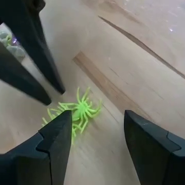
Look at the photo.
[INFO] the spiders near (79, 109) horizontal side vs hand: Left.
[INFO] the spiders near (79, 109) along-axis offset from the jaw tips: 2 cm.
